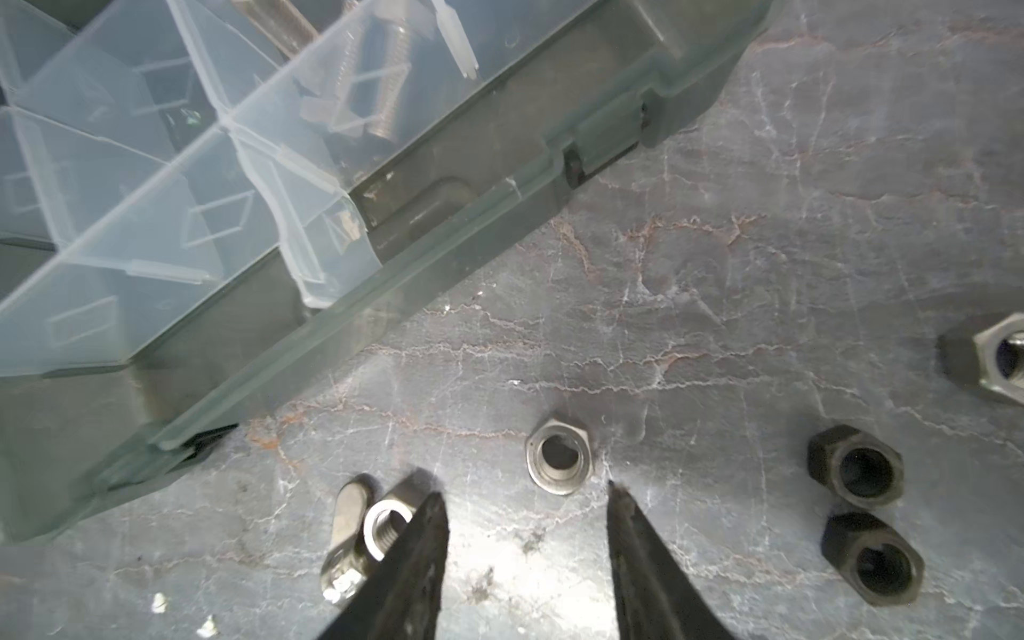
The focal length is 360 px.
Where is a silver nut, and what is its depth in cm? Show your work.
Position in the image: (560, 461)
Edge pixels: (527, 462), (590, 451)
Span in pixels = sqrt((590 - 527)**2 + (462 - 451)**2) = 64 px
Real span ~ 2.5 cm
Depth = focal length * real span / span in pixels = 360 * 2.5 / 64 = 14.1 cm
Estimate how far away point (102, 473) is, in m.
0.122
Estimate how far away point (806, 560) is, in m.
0.123
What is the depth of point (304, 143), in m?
0.130
